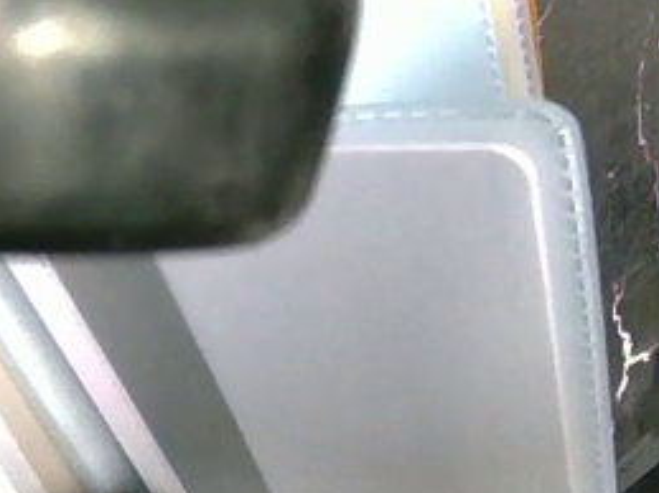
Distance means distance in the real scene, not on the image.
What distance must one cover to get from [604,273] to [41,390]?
0.125 m

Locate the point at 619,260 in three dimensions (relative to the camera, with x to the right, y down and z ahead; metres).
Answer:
(0.052, 0.003, 0.213)

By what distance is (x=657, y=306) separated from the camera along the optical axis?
0.230 m

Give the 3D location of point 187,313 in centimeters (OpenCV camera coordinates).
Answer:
(-1.6, 0.8, 12.3)

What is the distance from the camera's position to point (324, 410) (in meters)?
0.130

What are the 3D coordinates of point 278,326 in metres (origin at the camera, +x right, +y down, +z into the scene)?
(-0.006, 0.009, 0.125)

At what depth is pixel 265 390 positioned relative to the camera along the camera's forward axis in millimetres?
130

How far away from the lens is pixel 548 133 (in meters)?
0.101

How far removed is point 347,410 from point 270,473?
1.6cm

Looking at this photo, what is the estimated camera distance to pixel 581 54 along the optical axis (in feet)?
0.593

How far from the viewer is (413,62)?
128mm

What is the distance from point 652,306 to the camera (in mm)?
228

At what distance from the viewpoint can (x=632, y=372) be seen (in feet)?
0.765

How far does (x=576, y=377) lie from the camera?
0.379ft
